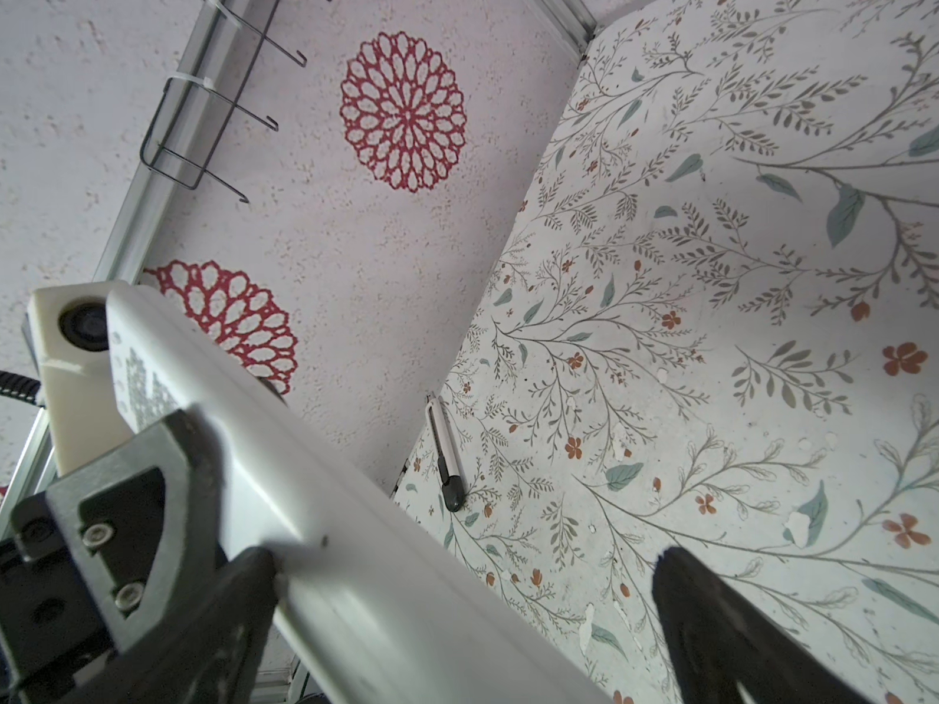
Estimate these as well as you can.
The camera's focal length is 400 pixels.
Gust hitting the remote control on its centre-facing side: would it move left or right in the photo?
left

If I poke the remote control on its right side, will it slide toward the centre of the photo?
no

